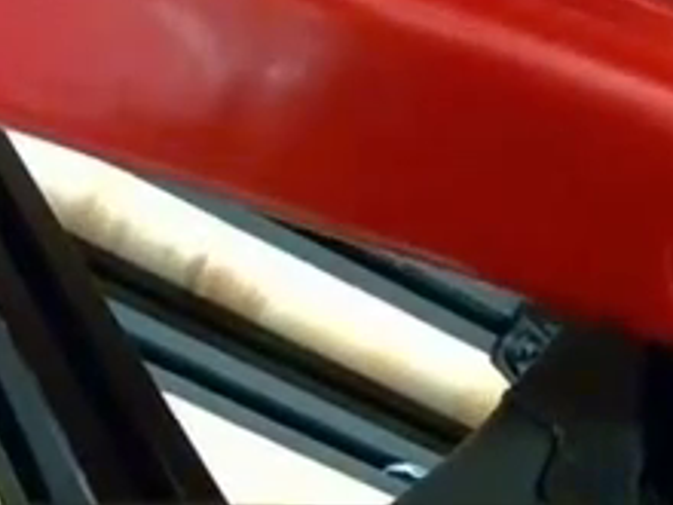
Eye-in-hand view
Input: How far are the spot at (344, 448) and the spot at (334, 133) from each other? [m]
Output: approx 0.239 meters
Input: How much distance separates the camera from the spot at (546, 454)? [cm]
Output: Somewhere near 6.5 centimeters.
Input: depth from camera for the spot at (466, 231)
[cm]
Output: Around 6.7 centimeters.
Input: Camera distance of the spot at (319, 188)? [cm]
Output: It's roughly 6.7 centimeters from the lens.
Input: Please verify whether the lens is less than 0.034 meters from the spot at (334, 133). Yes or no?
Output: No.
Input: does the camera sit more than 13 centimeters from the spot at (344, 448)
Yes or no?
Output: Yes.
